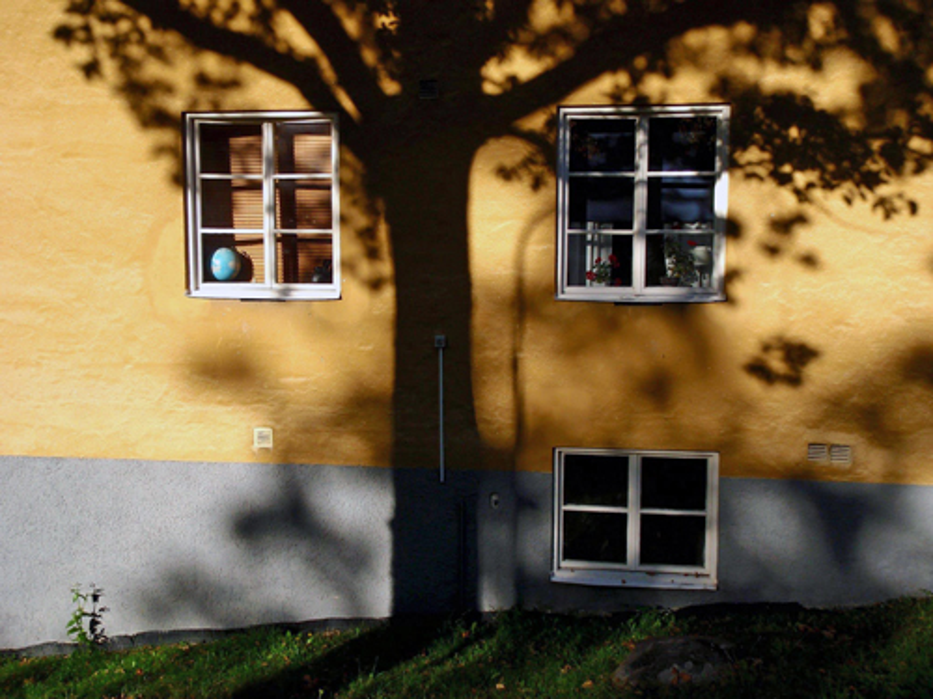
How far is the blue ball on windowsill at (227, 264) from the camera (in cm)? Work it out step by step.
Edge pixels: (225, 247), (225, 281)
Real span ≈ 30.2 cm
Span in the image = 281 − 247 = 34 px
Focal length ≈ 720 px
Depth = focal length × real span ÷ span in the image = 720 × 30.2 ÷ 34 = 639.5 cm
